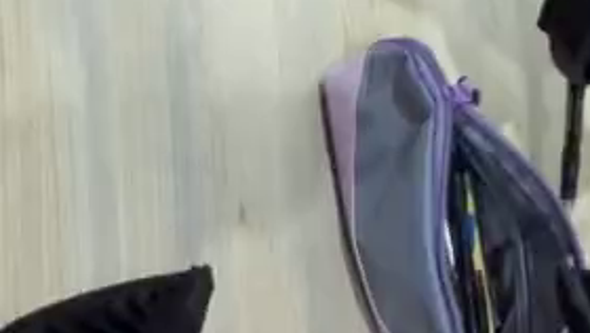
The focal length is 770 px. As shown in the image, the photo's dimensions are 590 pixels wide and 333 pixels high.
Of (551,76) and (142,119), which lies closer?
(142,119)

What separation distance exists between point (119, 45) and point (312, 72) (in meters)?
0.12

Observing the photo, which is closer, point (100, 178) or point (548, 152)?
point (100, 178)

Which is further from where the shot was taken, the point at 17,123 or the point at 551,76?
the point at 551,76

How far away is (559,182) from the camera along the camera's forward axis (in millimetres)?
539

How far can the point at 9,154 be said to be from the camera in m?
0.44

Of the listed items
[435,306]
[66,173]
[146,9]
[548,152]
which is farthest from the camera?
[548,152]

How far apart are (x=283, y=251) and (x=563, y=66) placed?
198 mm

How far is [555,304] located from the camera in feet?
1.42

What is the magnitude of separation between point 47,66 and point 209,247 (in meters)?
0.14

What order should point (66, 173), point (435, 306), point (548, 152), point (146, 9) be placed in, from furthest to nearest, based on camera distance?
point (548, 152)
point (146, 9)
point (66, 173)
point (435, 306)

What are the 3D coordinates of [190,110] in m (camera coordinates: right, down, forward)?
(-0.061, -0.033, 0.475)

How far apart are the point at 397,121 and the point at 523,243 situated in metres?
0.11

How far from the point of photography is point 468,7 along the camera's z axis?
54.7cm

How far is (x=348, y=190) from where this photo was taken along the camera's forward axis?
1.565ft

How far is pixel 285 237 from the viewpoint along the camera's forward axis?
0.47m

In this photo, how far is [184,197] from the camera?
0.46 metres

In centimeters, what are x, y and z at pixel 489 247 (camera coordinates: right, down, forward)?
(12.2, 5.1, 47.1)

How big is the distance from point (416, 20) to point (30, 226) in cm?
28.0

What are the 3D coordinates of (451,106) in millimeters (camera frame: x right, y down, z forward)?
(86, -33, 419)

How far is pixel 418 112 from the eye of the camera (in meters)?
0.43

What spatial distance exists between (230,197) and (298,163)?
0.159ft

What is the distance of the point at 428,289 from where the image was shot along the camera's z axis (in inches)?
16.58
